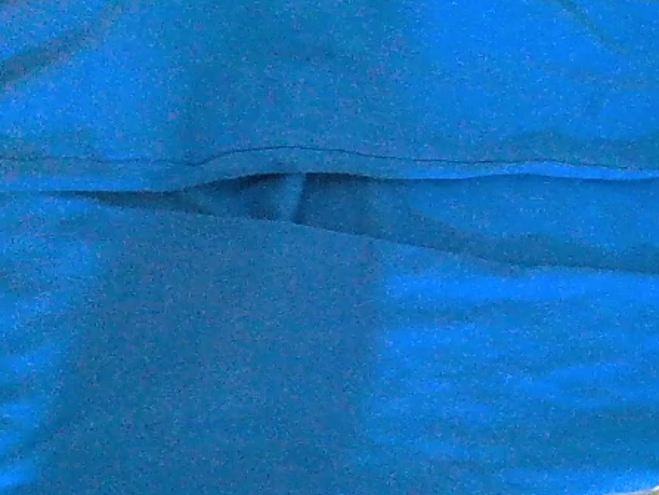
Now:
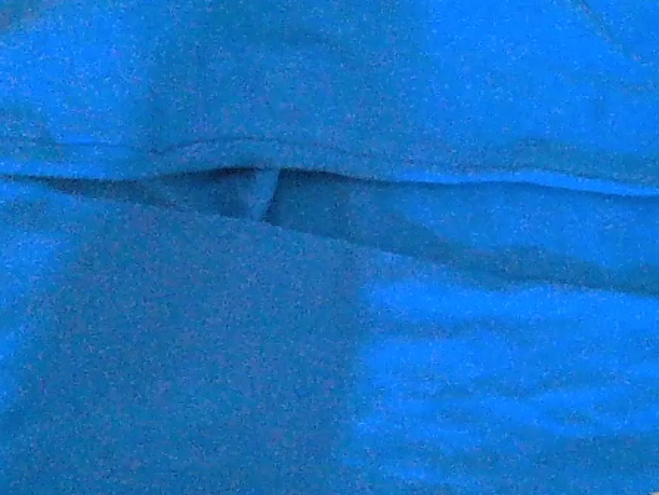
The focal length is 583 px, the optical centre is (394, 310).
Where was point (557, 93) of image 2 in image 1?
[554, 91]
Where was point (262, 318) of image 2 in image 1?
[294, 310]
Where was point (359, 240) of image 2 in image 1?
[379, 235]
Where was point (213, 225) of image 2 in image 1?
[246, 227]
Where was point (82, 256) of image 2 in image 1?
[129, 261]
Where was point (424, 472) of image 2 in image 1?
[452, 446]
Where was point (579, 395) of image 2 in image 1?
[593, 370]
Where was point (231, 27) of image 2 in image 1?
[252, 48]
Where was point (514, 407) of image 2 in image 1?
[532, 383]
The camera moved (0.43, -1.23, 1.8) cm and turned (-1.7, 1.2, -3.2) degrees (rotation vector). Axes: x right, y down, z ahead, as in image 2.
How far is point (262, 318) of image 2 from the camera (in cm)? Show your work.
In image 1: (294, 310)
Lens distortion: small
Without the rotation = (294, 310) rotated by (1.7, -1.2, 3.2) degrees = (282, 287)
Parallax in y = 287 − 318 = -31 px
Pixels from centre = 287 − 310 = -23 px
Depth = (focal length × move down − pixels from centre × move ahead) / parallax = (583 × (-1.23) − (-23) × 1.8) / (-31) = (-717.09 − (-41.4)) / (-31) = -675.69 / (-31) = 21.8 cm
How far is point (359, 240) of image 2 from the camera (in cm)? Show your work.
In image 1: (379, 235)
Lens distortion: small
Without the rotation = (379, 235) rotated by (1.7, -1.2, 3.2) degrees = (371, 216)
Parallax in y = 216 − 240 = -24 px
Pixels from centre = 216 − 310 = -94 px
Depth = (focal length × move down − pixels from centre × move ahead) / parallax = (583 × (-1.23) − (-94) × 1.8) / (-24) = (-717.09 − (-169.2)) / (-24) = -547.89 / (-24) = 22.8 cm
